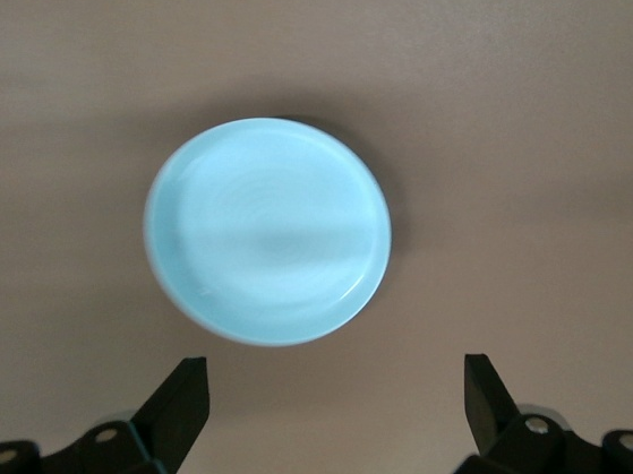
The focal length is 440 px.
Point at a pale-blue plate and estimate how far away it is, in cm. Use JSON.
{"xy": [267, 218], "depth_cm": 34.1}
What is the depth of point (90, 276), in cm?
35.6
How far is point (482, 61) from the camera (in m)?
0.31
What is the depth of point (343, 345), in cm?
37.7
